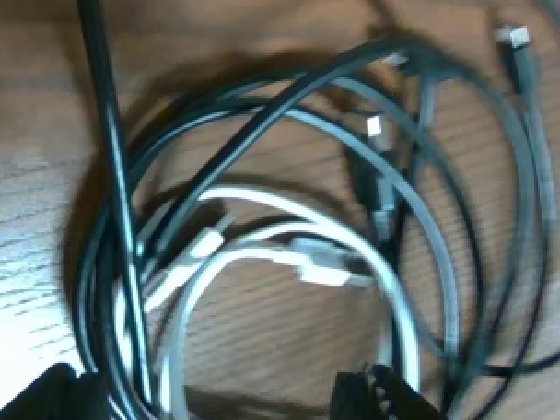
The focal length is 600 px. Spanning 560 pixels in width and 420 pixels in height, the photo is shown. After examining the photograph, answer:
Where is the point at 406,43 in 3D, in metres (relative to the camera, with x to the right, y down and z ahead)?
(0.038, -0.051, 0.185)

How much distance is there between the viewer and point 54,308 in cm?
14.9

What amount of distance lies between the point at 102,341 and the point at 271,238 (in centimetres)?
5.8

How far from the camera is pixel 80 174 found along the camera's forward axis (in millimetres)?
144

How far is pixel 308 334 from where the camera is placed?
19.9 centimetres

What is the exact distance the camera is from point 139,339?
15.4 centimetres

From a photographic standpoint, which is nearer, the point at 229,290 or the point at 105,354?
the point at 105,354

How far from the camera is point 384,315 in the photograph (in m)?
0.21

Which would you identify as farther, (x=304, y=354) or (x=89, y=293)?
(x=304, y=354)

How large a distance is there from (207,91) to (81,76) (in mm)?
34

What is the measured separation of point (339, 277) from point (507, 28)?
10.5 centimetres

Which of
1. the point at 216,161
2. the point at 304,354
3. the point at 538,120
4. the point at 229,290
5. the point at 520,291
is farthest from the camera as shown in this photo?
the point at 520,291

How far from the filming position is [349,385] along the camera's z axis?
8.9cm

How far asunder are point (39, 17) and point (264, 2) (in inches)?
2.35

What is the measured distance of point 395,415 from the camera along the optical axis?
0.07m

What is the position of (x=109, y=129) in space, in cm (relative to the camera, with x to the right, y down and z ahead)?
(-4.1, -1.9, 14.0)

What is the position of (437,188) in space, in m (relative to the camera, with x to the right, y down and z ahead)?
(0.054, -0.008, 0.214)

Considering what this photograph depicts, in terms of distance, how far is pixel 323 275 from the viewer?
0.19 meters

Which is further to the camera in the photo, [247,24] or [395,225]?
[395,225]

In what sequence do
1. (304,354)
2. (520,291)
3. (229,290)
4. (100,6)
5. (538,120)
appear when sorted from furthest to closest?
(520,291) → (538,120) → (304,354) → (229,290) → (100,6)

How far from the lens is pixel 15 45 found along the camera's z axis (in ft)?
0.42

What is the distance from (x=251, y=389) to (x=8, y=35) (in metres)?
0.13

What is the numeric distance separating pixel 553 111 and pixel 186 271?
15.9cm
